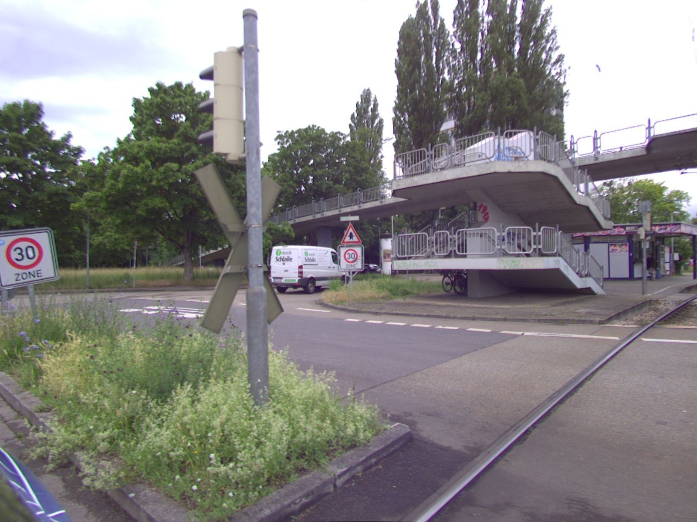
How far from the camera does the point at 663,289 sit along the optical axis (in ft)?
63.7

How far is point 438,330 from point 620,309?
5.76 meters

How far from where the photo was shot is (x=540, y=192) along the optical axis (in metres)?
14.6

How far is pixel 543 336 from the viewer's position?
8376 millimetres

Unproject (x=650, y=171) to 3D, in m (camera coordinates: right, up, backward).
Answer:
(13.37, 3.86, -18.73)

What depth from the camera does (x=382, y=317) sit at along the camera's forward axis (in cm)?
1268

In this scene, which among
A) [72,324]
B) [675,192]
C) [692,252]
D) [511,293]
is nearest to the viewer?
[72,324]

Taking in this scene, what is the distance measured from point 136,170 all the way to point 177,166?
2.23m

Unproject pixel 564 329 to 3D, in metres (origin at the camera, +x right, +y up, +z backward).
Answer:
(4.75, -1.45, -9.37)

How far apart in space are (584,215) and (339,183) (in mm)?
32720

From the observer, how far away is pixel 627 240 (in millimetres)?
24311

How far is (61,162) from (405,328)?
1132 inches

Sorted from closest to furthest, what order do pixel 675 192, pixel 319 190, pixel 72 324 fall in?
pixel 72 324
pixel 319 190
pixel 675 192

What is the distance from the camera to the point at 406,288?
19.3m

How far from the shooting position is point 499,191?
15.3m

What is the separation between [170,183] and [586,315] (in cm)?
2244

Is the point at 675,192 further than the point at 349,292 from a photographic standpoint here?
Yes

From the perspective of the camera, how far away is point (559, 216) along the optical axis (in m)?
16.6

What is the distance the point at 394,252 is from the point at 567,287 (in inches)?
246

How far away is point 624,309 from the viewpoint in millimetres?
11498

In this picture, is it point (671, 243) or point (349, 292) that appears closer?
point (349, 292)

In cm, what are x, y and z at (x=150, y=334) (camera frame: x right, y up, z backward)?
(-456, -164, -1021)

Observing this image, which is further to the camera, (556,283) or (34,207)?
(34,207)
